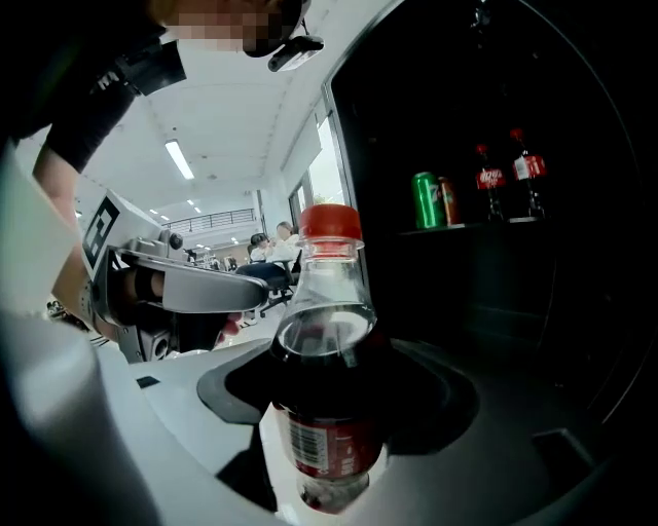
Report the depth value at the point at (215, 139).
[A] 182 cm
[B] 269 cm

[A] 182 cm

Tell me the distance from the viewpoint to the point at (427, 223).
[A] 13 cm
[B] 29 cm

[B] 29 cm

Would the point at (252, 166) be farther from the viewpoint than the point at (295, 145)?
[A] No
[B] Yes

[B] Yes

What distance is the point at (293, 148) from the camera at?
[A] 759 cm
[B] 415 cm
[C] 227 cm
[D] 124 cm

[C] 227 cm

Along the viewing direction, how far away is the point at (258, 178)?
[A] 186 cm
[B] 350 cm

[B] 350 cm

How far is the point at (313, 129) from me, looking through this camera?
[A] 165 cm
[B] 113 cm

[A] 165 cm

